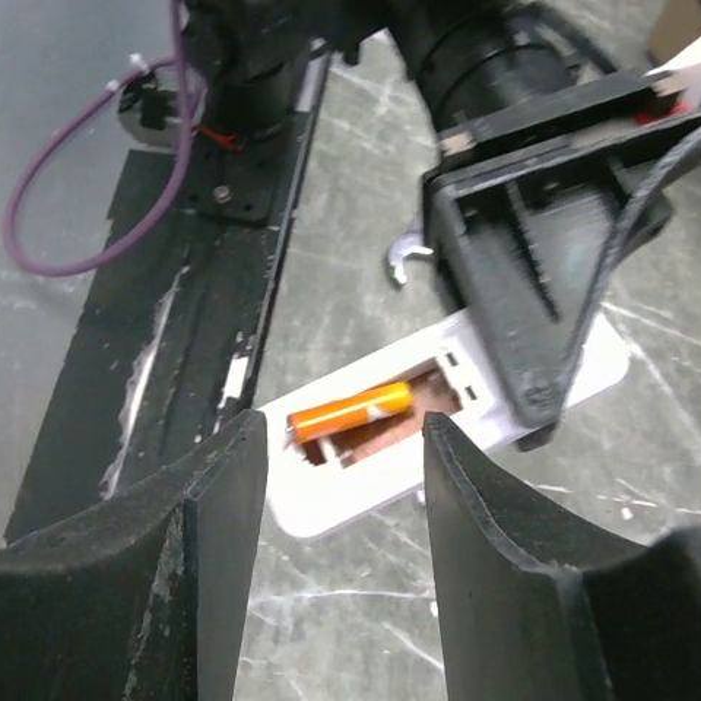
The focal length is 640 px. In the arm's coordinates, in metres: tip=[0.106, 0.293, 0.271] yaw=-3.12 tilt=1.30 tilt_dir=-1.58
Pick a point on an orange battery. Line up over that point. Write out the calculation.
Orange battery: at (383, 402)
Going straight down, the gripper lands at: (328, 485)
Error right in the image ≈ 0.017 m
Error up in the image ≈ 0.026 m
Image right, in the arm's axes = (cos(yaw), sin(yaw)) = (cos(-3.12), sin(-3.12)) = (-1.000, -0.022)
Image up, in the arm's axes = (-sin(yaw), cos(yaw)) = (0.022, -1.000)
Move = error right × image right + error up × image up = 0.017 × (-1.000, -0.022) + 0.026 × (0.022, -1.000) = (-0.016, -0.026) m
New position = tip + move = (0.106, 0.293) + (-0.016, -0.026) = (0.090, 0.267) m
Distance to move = √((-0.016)² + (-0.026)²) = 0.031 m
Lined up before the move (within 0.02 m)? 0.031 ≥ 0.02, so no
